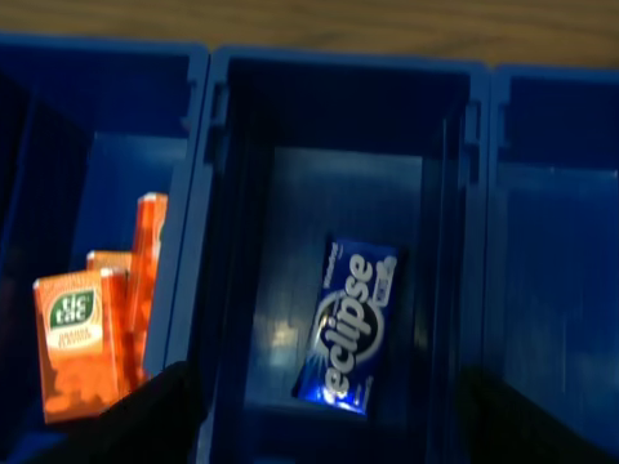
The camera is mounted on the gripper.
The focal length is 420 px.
Which way across the photo must the blue three-compartment tray @ 550,179 be dragged so that it reaches the blue packet? Answer right or left. Answer: left
To get the blue three-compartment tray @ 550,179 onto the blue packet, is the required image direction down or up? Answer: down
Compared with 70 millimetres, is the blue packet wider? Answer: no
